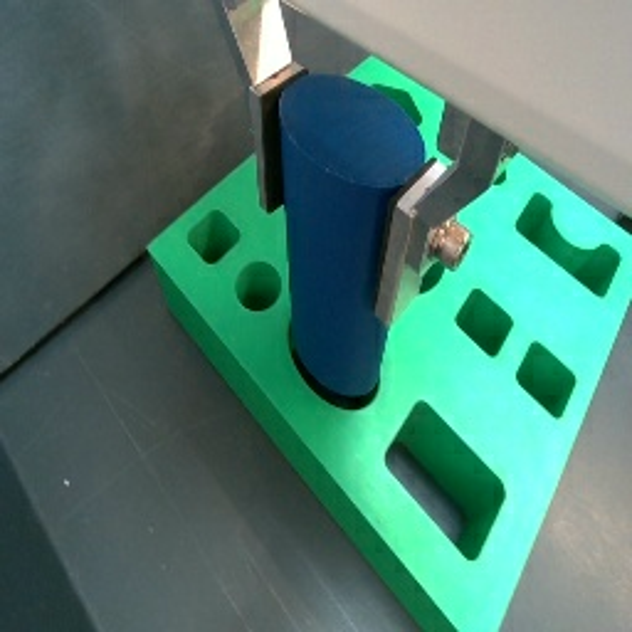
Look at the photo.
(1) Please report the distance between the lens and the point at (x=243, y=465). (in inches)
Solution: It's 9.1 in away.
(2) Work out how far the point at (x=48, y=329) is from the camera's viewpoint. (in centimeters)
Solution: 25.1 cm, roughly.
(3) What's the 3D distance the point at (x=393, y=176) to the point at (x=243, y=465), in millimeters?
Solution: Around 162 mm, point to point.
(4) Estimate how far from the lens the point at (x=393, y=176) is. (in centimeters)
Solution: Roughly 12.0 cm.
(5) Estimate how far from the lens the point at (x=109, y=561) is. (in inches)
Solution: That's 8.1 in.
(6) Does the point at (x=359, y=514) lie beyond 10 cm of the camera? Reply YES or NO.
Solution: YES
